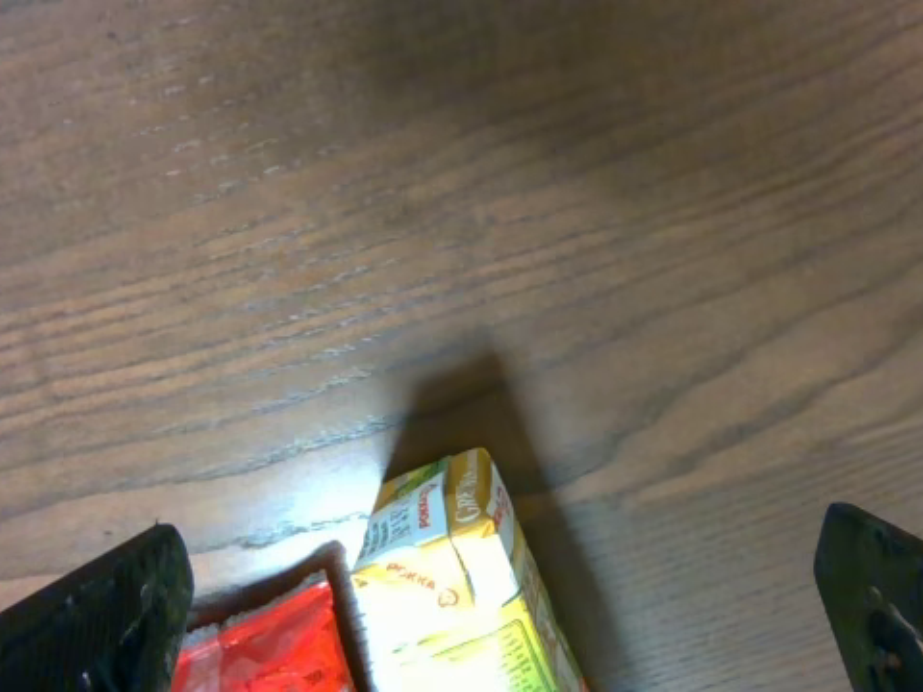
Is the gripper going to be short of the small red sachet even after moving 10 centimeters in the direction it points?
No
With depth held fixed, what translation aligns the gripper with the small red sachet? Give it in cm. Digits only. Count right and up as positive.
[-6.6, -9.3]
